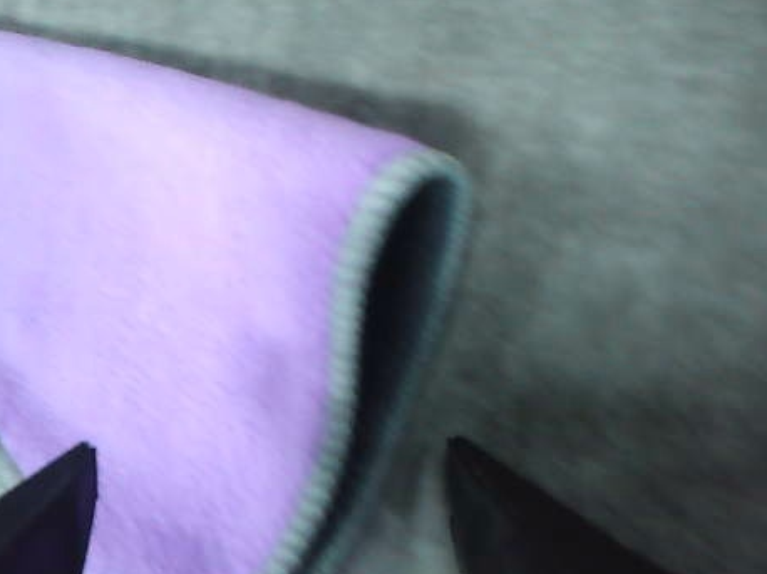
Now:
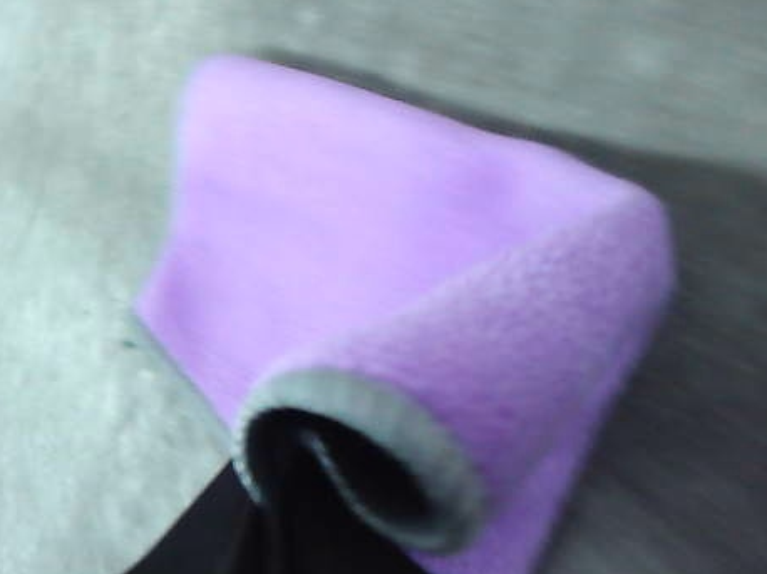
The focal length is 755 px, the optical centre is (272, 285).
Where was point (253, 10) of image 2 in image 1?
out of view
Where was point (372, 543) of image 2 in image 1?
on the gripper
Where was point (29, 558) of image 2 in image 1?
out of view
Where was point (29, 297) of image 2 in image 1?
out of view
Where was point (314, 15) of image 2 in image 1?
out of view
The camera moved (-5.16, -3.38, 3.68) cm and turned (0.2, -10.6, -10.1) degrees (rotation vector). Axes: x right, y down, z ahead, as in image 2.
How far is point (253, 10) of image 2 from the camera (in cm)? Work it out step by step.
Match in image 1: out of view, so can't triangulate
Depth ≈ 28.2 cm
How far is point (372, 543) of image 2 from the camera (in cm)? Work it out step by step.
Match in image 1: it moves with the camera, so can't triangulate
Depth ≈ 8.9 cm
